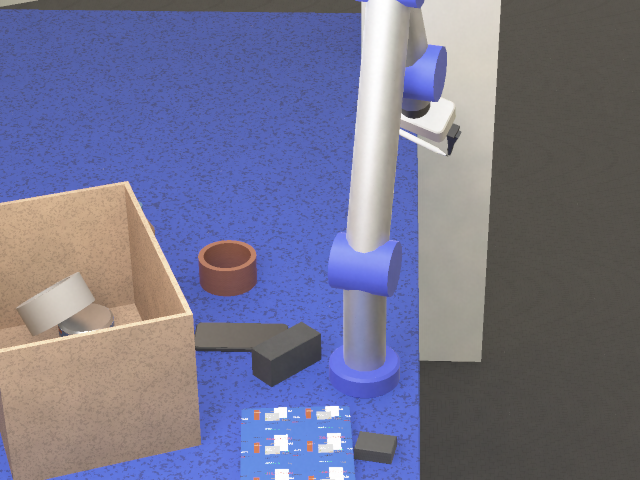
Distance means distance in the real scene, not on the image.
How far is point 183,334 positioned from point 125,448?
0.19 meters

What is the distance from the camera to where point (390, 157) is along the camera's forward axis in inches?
83.31

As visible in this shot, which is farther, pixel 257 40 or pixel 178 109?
pixel 257 40

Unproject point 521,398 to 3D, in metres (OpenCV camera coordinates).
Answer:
(0.456, 0.359, 3.508)

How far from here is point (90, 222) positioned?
2355 millimetres

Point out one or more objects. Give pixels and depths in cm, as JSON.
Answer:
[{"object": "phone", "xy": [234, 335], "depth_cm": 236.8}, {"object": "block", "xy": [375, 447], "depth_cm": 211.7}]

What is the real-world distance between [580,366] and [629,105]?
138.5cm

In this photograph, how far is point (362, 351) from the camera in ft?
7.29

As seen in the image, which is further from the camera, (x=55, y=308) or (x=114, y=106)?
(x=114, y=106)

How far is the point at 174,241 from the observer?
261.9 cm

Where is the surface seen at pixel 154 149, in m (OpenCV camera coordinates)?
(-0.310, -0.169, 2.899)

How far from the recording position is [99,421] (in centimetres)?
208.0

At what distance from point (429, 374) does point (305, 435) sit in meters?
1.47

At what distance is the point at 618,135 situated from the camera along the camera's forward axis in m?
4.58

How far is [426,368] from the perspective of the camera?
360.9 cm

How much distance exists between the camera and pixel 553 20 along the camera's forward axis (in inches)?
208.82

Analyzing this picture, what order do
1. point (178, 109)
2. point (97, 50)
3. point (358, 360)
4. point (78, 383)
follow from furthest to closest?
1. point (97, 50)
2. point (178, 109)
3. point (358, 360)
4. point (78, 383)

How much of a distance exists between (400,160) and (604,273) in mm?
1258
